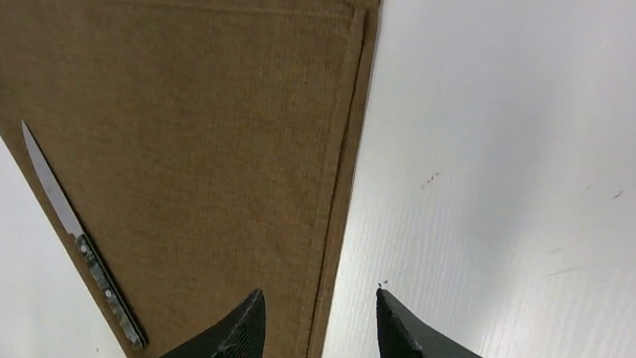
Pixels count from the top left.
How far back from the lens is the knife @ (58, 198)?
Answer:
Looks like 37.7 cm.
How far sideways must you move the gripper to be aligned with the knife?
Answer:
For the knife: 24.5 cm left.
